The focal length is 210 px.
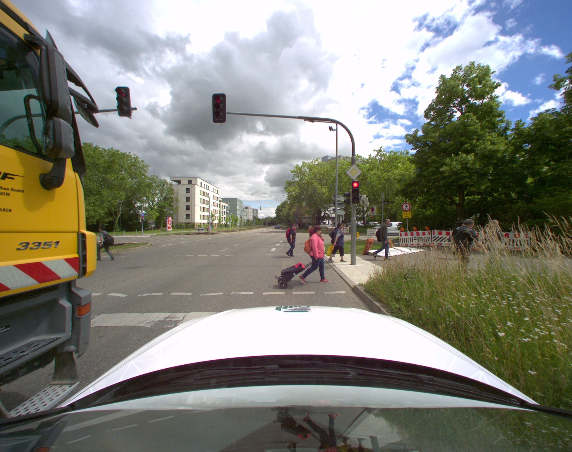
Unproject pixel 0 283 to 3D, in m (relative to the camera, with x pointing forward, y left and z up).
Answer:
(1.22, 1.66, -0.33)

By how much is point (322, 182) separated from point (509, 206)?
34.4 m

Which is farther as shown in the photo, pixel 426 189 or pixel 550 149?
pixel 426 189

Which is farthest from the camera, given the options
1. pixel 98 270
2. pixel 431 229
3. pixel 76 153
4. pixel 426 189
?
pixel 426 189

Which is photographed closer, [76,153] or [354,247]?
[76,153]

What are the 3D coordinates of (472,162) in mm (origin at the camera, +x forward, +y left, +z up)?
(12209, -10424, 3520)

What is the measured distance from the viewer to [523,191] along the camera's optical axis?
1230 cm

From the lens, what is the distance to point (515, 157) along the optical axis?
48.2 ft

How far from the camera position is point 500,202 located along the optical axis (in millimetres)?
15713

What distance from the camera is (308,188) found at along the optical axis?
4361 centimetres

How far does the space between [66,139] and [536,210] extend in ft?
66.6

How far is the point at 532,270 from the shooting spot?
11.5 ft

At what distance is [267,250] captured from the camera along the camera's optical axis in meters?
12.7

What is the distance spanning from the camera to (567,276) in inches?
123

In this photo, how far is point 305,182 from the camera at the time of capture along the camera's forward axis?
4234cm

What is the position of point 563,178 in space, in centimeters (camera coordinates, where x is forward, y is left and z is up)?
(1164, -1488, 249)

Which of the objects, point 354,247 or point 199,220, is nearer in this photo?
point 354,247

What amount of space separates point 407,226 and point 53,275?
2118 cm

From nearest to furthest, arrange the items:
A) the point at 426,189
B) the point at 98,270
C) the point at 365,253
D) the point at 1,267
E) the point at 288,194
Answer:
the point at 1,267 → the point at 98,270 → the point at 365,253 → the point at 426,189 → the point at 288,194

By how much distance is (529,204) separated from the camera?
475 inches

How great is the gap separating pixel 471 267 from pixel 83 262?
5278 millimetres

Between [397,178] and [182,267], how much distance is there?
18245 mm

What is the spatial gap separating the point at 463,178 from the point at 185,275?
1515cm
